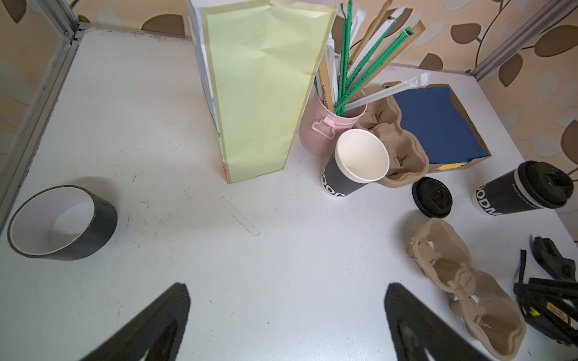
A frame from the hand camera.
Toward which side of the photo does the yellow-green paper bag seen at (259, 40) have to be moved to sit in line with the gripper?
right
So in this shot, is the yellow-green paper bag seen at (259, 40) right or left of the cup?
left
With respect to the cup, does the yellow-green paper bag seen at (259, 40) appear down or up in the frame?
up
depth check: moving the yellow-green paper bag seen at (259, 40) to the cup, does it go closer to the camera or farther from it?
farther
